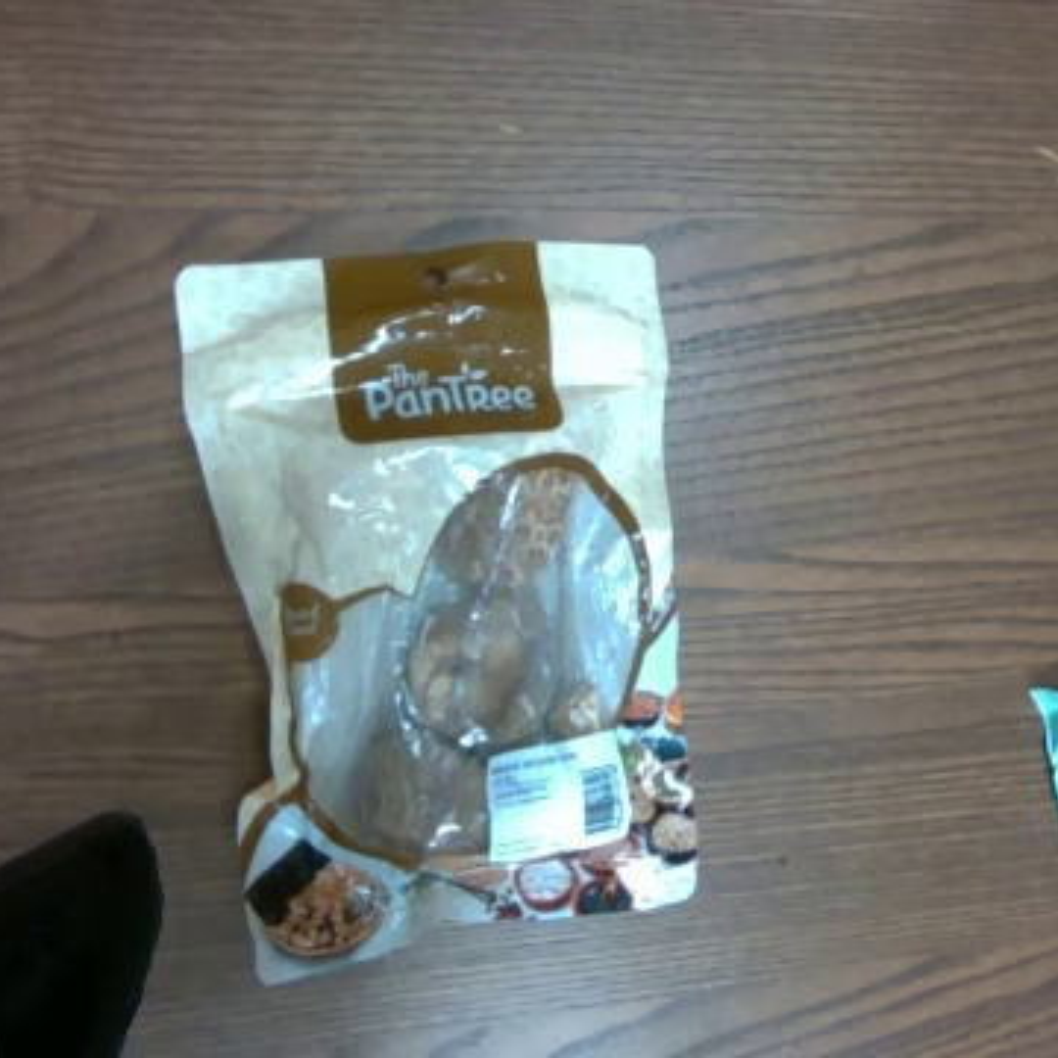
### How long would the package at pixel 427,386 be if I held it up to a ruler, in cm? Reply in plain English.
The overall length of the package at pixel 427,386 works out to 21.8 centimeters.

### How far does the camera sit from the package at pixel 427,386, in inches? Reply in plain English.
The z-distance from the camera to the package at pixel 427,386 is 11.7 inches.

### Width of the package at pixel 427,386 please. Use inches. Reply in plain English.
Measured across, the package at pixel 427,386 comes to 5.3 inches.

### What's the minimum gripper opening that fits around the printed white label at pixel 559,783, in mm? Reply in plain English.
Measured across, the printed white label at pixel 559,783 comes to 46 millimeters.

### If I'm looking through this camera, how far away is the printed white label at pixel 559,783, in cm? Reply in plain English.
The printed white label at pixel 559,783 is at a depth of 31.4 centimeters.

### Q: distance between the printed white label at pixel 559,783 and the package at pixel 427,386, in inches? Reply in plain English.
A straight line from the printed white label at pixel 559,783 to the package at pixel 427,386 would be 5.3 inches long.

